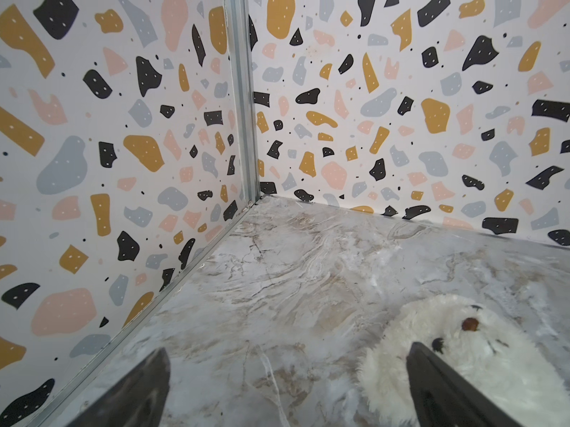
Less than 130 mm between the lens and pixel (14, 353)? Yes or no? No
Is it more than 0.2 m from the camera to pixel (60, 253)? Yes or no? Yes
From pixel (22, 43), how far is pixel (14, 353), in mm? My estimate is 274 mm.
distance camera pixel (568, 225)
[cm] 42.6 cm.
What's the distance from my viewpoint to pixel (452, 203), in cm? That's 47.8 cm.
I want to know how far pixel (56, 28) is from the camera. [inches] 9.6 in or so.
